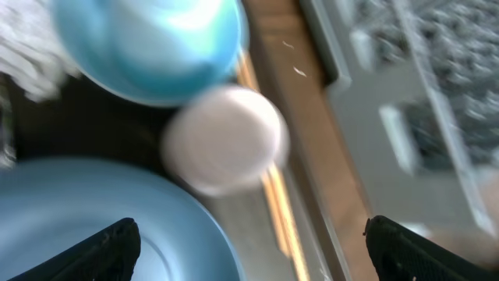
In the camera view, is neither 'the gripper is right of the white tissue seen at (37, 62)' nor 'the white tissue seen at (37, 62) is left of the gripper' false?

yes

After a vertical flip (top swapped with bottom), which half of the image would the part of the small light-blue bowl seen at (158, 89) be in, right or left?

left

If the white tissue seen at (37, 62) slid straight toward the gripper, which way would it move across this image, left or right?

right

